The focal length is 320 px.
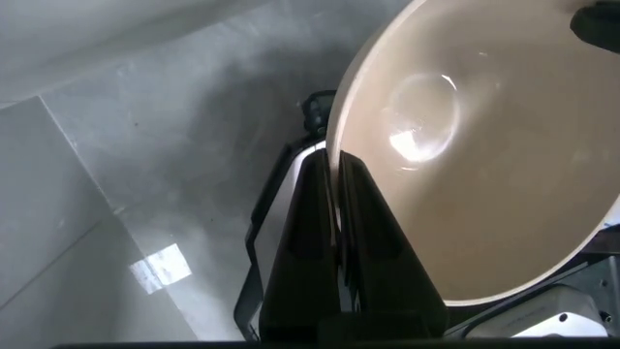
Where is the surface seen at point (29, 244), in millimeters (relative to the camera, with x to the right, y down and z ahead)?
(-376, 89, 423)

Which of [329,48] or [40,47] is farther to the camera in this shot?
[329,48]

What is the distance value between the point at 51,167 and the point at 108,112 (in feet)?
0.41

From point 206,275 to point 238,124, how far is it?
33.5 cm

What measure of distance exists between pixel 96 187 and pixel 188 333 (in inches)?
14.84

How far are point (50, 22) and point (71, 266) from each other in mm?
392

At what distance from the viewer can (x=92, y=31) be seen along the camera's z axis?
0.850 ft

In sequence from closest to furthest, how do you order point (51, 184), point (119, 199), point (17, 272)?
point (17, 272), point (51, 184), point (119, 199)

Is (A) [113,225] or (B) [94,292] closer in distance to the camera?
(B) [94,292]

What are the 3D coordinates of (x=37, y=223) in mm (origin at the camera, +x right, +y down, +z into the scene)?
(-387, 63, 447)

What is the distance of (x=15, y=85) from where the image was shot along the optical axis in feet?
1.05

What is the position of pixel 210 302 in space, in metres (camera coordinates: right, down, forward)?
(-0.222, 0.278, 0.710)

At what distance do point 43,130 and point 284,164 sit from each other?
1.365ft

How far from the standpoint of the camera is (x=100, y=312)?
0.50 metres

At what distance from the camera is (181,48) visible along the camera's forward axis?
0.54 meters

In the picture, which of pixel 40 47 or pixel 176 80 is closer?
pixel 40 47

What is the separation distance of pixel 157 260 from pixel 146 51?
40.1 cm

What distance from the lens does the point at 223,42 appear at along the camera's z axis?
54.8 centimetres

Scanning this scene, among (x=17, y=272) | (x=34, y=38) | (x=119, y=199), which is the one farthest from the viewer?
(x=119, y=199)

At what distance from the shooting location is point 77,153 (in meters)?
0.56

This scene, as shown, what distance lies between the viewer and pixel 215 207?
642 mm

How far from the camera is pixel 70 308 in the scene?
44.5 cm

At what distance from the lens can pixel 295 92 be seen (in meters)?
0.60
